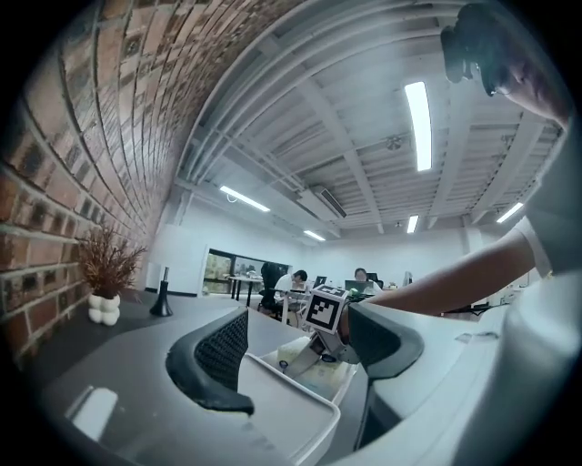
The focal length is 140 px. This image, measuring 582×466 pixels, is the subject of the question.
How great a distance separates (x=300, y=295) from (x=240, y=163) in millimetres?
2444

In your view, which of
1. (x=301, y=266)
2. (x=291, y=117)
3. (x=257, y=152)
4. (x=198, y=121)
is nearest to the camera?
(x=198, y=121)

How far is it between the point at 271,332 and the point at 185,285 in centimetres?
369.3

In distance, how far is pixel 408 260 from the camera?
343.4cm

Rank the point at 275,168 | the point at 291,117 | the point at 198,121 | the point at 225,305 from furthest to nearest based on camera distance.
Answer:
the point at 275,168 > the point at 291,117 > the point at 198,121 > the point at 225,305

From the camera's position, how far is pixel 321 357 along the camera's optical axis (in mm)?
197

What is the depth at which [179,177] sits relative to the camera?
2.385 m

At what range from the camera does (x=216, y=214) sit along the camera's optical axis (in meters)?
3.603

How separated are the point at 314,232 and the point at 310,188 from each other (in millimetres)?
2264

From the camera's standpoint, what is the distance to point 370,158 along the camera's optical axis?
2078mm

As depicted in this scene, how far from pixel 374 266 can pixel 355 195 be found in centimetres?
238.3

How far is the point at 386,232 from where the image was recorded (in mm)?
4078

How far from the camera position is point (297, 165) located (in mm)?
2537

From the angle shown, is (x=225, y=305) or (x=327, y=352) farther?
(x=225, y=305)

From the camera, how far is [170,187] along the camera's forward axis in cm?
223.3

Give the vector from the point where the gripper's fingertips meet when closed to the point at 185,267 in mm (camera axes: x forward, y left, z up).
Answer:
(338, 431, -78)

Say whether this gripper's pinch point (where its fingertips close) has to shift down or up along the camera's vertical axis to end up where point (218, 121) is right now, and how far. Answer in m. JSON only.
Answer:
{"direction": "up", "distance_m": 1.432}

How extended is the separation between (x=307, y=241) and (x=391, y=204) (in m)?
3.105

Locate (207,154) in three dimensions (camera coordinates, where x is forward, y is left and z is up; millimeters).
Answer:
(1799, 1377, 1276)

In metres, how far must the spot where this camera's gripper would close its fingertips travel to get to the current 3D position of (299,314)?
2.268

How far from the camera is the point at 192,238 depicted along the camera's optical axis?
51.0 centimetres

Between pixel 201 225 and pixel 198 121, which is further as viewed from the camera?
pixel 201 225

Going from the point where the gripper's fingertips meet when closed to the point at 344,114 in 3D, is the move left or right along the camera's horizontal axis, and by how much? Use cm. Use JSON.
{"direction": "right", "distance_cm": 67.6}

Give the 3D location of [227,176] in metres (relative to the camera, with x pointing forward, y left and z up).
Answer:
(2.899, 1.552, 1.359)

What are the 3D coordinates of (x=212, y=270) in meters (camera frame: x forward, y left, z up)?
(3.492, 2.318, -1.057)

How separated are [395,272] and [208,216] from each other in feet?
18.767

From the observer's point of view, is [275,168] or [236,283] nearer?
[275,168]
